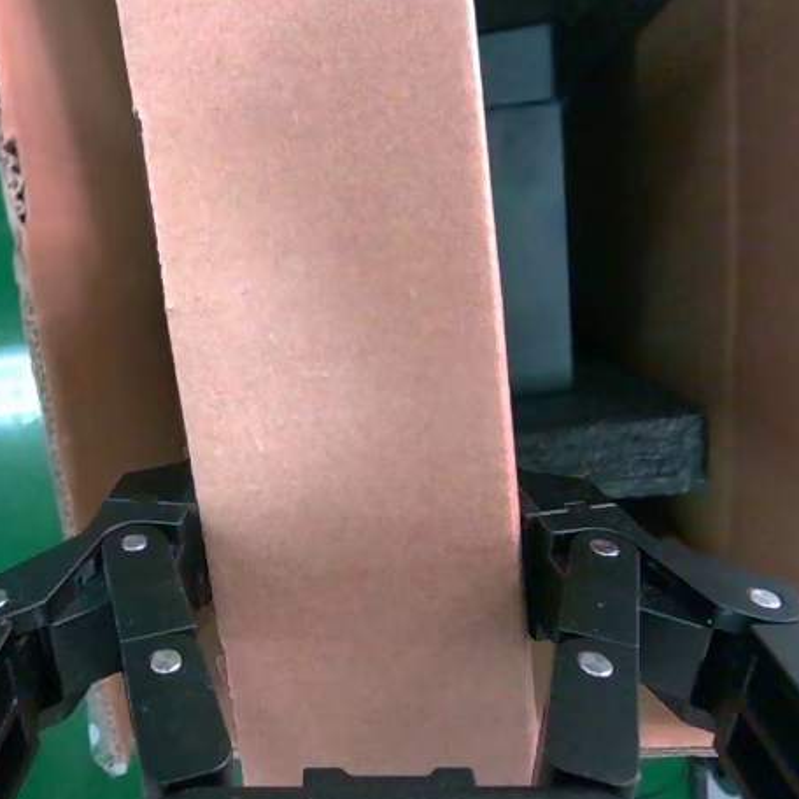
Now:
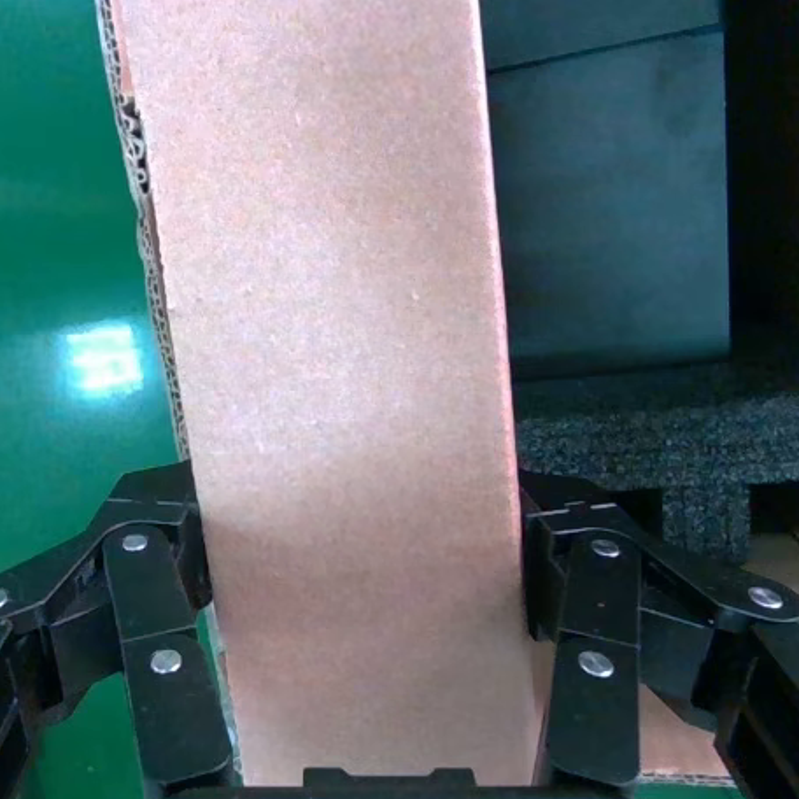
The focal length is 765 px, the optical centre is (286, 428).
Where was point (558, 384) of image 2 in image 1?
hidden
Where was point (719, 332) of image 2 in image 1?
[559, 368]
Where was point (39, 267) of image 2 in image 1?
out of view
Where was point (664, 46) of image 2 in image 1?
[508, 113]
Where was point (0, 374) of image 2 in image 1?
out of view
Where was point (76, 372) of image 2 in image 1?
out of view
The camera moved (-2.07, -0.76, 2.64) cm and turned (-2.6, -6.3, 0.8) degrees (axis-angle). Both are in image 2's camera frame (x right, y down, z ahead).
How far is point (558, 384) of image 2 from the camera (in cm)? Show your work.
Same point in image 1: hidden, so can't triangulate
Estimated depth ≈ 44.1 cm
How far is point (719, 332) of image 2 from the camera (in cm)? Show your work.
Same point in image 1: (559, 368)
Lens distortion: small
With the camera's turn undone = (559, 368) rotated by (2.6, 6.3, -0.8) degrees = (659, 325)
Shift in x = 659 - 719 = -60 px
Pixels from centre = 659 - 286 = 373 px
Depth = (focal length · move right - pixels from centre · move ahead) / shift = (765 · (-2.07) - 373 · 2.64) / (-60) = (-1583.55 - 984.72) / (-60) = -2568.27 / (-60) = 42.8 cm
